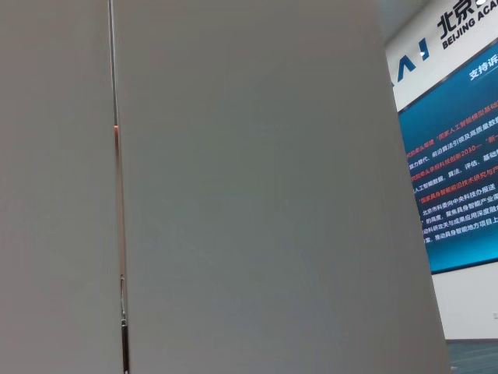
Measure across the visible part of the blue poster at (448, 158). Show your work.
Physical size: about 242.4 cm
Opposite edges: (448, 78), (448, 270)
Apparent size = 270 - 78 = 192 px
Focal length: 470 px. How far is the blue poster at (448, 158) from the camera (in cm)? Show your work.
Depth = focal length * physical size / apparent size = 470 * 242.4 / 192 = 593.4 cm
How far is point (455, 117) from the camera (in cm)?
589.2
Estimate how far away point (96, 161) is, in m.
0.47
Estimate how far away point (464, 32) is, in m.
5.78
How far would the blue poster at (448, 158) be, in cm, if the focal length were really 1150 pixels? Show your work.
Depth = focal length * physical size / apparent size = 1150 * 242.4 / 192 = 1451.9 cm
